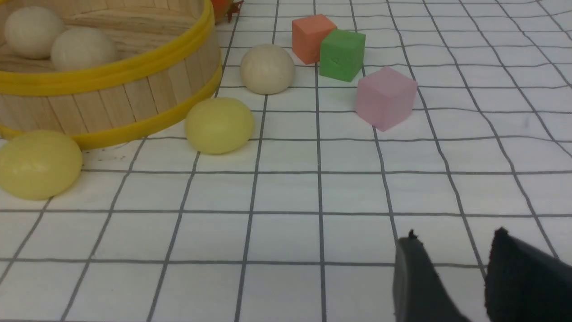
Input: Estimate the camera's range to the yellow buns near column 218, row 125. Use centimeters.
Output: 30.8 centimeters.
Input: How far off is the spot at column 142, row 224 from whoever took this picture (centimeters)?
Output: 28.1 centimeters.
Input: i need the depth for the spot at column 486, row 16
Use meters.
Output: 0.482 meters.
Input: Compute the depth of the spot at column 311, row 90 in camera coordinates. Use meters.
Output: 0.392 meters.
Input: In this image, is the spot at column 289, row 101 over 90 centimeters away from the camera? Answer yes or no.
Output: No.
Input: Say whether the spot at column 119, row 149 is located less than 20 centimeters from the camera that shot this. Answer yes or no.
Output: No.
